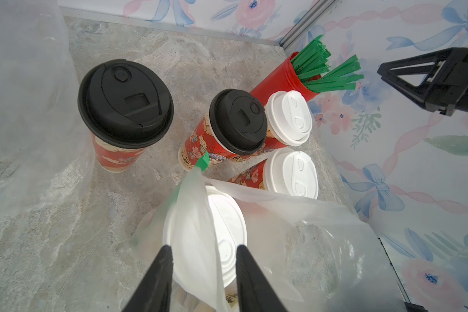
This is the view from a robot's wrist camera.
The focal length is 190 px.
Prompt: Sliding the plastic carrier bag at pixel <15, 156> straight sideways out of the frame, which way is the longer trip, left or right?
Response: Right.

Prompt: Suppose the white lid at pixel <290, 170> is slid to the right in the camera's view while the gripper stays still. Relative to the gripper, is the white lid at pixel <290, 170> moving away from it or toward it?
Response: Away from it.

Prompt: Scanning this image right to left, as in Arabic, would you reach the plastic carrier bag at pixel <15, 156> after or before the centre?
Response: After.

